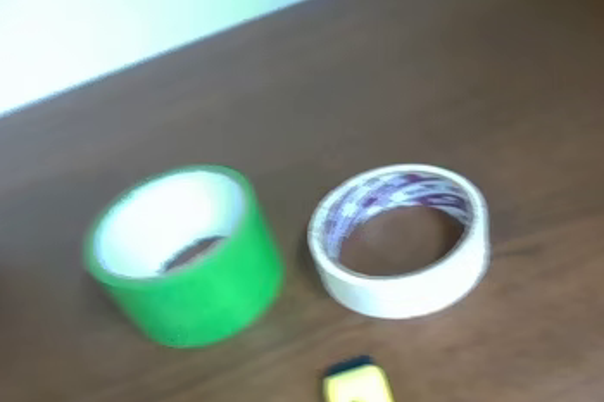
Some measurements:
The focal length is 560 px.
Operator: Suppose someone pokes the pale tape roll at (x=413, y=294) so it slides left in the picture; does it go toward the centre or away from the centre of the frame?
Robot: toward the centre
Operator: Suppose the robot is aiming for the green tape roll at (x=190, y=302) but is positioned above the pale tape roll at (x=413, y=294) by mistake. To fix this, should it move left or right?
Robot: left
